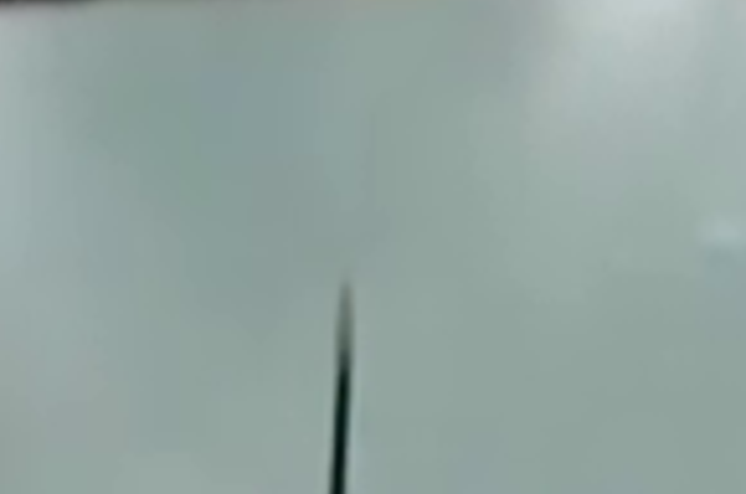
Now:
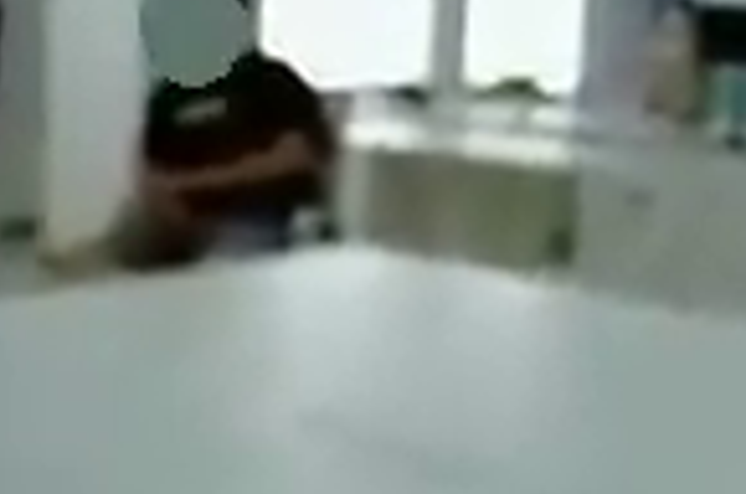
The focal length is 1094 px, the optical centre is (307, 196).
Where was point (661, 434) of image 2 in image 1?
out of view
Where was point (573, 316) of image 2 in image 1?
out of view
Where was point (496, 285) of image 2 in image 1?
out of view
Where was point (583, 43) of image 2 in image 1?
out of view
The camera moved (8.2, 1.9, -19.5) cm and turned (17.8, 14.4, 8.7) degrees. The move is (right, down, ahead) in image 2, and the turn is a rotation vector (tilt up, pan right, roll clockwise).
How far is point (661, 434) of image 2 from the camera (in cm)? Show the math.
Same point in image 1: out of view, so can't triangulate
Depth ~ 73.1 cm
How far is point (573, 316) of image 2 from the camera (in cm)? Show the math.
Same point in image 1: out of view, so can't triangulate
Depth ~ 110.0 cm
